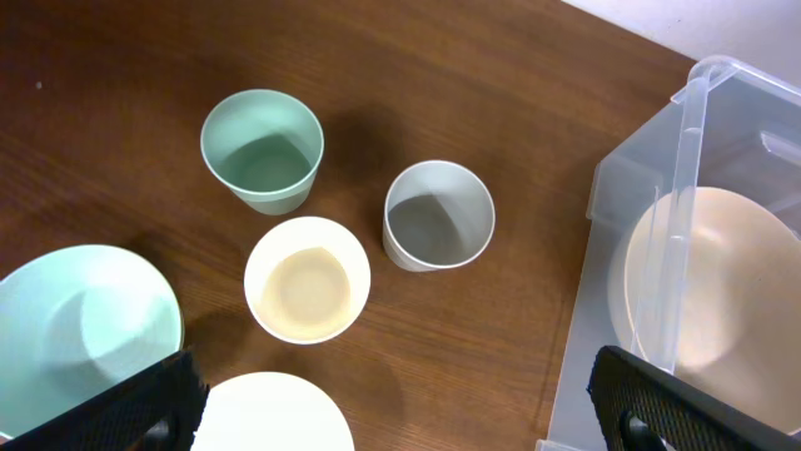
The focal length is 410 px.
Is the gripper lined up with the pale green cup to within 2 in?
No.
Could you estimate how far the container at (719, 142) is from the fingertips of the gripper? Reply in plain English.
The distance from the fingertips to the container is 15.4 in.
How far does the arm still need to advance before the fingertips are even with the pale green cup? Reply in plain English.
Projected onto the approach axis, the distance from the fingertips to the pale green cup comes to 9.6 in.
